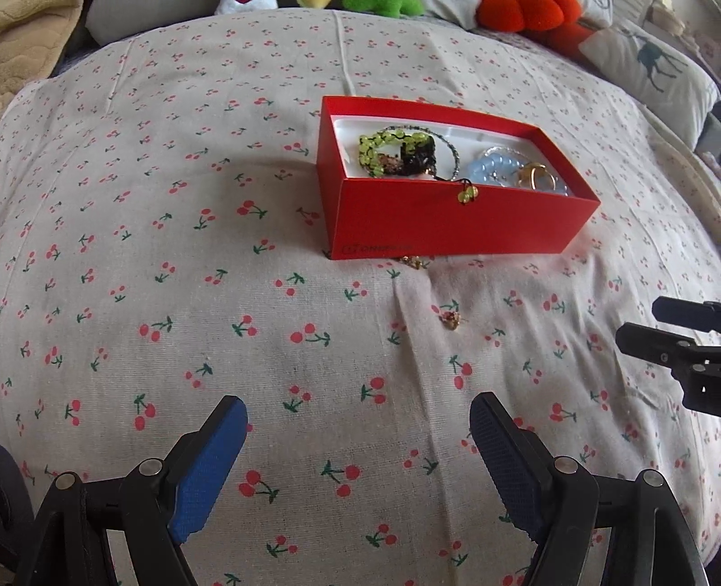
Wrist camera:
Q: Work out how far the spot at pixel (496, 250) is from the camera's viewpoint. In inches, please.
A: 8.1 in.
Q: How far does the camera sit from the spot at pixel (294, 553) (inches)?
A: 4.1 in.
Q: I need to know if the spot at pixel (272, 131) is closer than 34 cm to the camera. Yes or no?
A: Yes.
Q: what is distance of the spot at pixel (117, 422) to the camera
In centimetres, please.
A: 12.2 cm.
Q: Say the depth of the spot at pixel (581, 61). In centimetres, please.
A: 55.0 cm.
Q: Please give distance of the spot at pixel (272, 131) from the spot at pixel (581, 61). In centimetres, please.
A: 87.8 cm.
